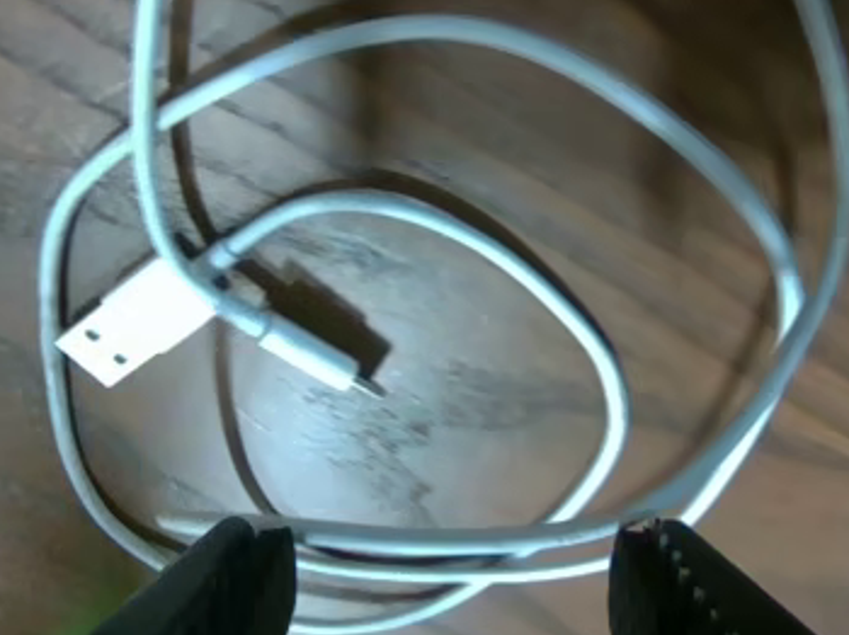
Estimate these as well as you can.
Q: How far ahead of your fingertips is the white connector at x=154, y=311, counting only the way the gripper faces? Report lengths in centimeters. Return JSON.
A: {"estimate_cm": 4.3}
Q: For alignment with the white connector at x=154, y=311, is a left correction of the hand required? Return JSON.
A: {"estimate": true}
